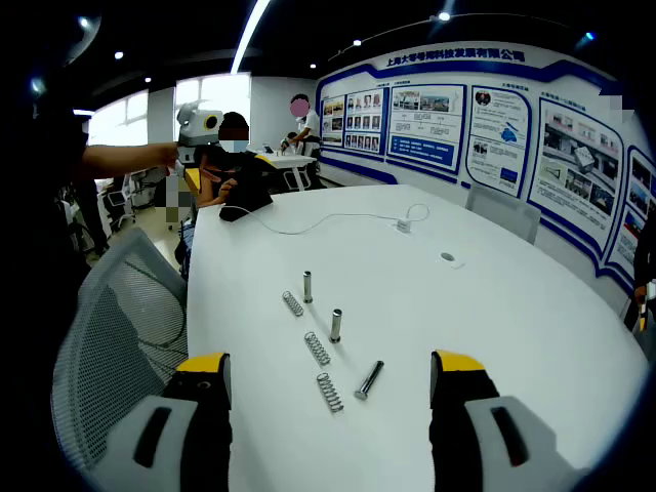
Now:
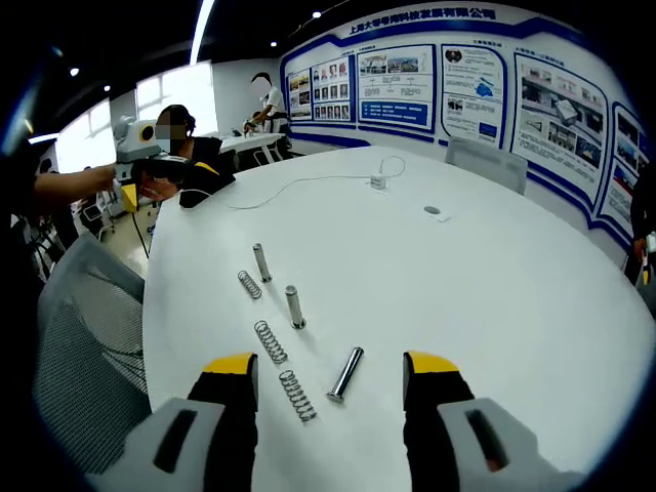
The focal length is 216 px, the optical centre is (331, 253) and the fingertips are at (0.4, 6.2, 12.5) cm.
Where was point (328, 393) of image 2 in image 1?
[356, 391]
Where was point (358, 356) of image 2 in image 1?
[379, 367]
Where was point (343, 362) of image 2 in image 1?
[367, 370]
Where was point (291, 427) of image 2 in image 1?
[322, 417]
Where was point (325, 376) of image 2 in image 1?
[353, 380]
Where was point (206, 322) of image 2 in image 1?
[252, 329]
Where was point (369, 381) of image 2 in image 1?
[388, 386]
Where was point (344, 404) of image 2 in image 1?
[367, 401]
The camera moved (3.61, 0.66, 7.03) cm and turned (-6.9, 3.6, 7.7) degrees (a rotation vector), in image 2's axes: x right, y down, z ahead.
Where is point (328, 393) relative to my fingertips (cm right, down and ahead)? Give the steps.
Match in image 1: (356, 391)
Lens distortion: too large to triangulate
Depth by eye ≈ 16.2 cm
Right of the camera ≈ -0.3 cm
Down from the camera ≈ 12.3 cm
From the fingertips = (right, down, depth) − fingertips = (-0.3, 12.3, 16.2) − (0.4, 6.2, 12.5) = (-0.7, 6.1, 3.7) cm
Between the fingers? no
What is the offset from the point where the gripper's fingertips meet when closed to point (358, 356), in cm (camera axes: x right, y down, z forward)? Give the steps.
Match in image 1: (379, 367)
Lens distortion: too large to triangulate
Depth by eye ≈ 19.4 cm
Right of the camera ≈ 2.6 cm
Down from the camera ≈ 10.1 cm
From the fingertips = (right, down, depth) − fingertips = (2.6, 10.1, 19.4) − (0.4, 6.2, 12.5) = (2.2, 3.9, 6.9) cm
Between the fingers? no
